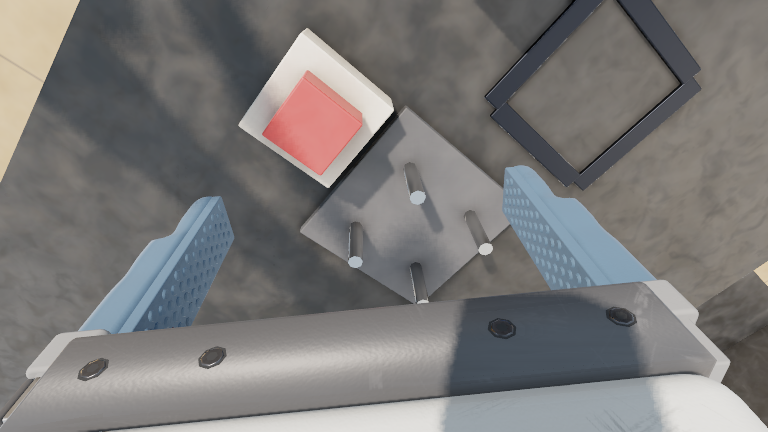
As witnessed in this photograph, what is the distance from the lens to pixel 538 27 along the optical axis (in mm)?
408

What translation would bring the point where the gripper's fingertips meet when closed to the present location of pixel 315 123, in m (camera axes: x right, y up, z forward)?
(-0.054, 0.078, 0.199)

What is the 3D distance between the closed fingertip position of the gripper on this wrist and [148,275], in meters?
0.080

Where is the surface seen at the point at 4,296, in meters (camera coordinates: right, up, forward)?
(-0.507, -0.108, 0.542)

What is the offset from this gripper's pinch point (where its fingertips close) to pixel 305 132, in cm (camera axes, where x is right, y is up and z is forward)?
(-6.4, 7.0, 20.3)

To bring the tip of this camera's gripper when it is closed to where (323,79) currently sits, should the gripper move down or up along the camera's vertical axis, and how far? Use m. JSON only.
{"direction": "up", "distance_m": 0.123}

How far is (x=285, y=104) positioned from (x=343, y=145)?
62 mm

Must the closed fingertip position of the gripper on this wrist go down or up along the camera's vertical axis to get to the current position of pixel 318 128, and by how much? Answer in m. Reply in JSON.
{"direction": "up", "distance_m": 0.074}

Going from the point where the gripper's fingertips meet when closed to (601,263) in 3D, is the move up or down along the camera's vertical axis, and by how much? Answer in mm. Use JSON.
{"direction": "down", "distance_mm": 17}

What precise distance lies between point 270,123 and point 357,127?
0.077 metres

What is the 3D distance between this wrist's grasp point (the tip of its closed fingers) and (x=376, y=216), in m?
0.331

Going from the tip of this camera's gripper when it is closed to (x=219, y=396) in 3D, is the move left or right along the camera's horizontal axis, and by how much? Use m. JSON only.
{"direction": "left", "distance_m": 0.018}

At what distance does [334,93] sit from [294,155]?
2.70 inches

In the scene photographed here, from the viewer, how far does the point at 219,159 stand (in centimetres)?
46.1

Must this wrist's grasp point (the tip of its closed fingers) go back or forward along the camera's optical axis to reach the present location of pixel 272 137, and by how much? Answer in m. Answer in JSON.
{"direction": "forward", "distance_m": 0.204}

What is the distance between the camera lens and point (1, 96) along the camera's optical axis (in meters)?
1.115

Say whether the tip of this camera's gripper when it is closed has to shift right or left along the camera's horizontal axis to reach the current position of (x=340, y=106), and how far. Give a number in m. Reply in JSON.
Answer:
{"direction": "left", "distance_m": 0.031}

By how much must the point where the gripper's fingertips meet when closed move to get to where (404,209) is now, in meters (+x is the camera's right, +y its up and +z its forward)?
(0.032, 0.003, 0.328)

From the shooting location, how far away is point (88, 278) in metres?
0.534

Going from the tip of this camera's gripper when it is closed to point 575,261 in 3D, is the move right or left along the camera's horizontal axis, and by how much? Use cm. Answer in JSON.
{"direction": "right", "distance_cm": 5.8}
